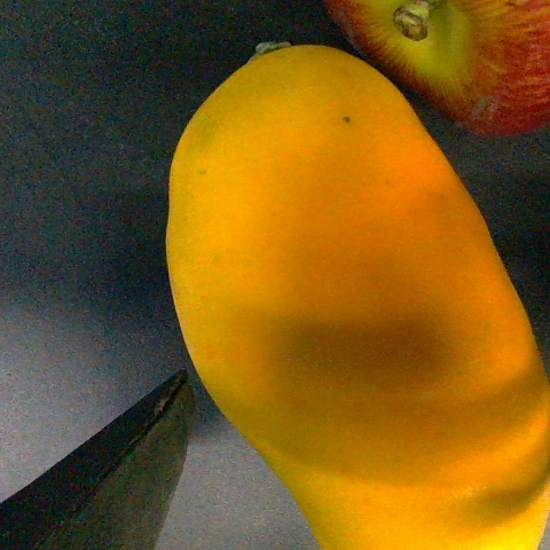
Would turning the camera left swing it toward or away from the yellow-orange oval mango?

Away from

Would the red-yellow apple have to move rightward in the picture to reach its centre?

No

Which should a helper touch first if told to work through the objects from left to right in this photo, the red-yellow apple or the yellow-orange oval mango?

The yellow-orange oval mango

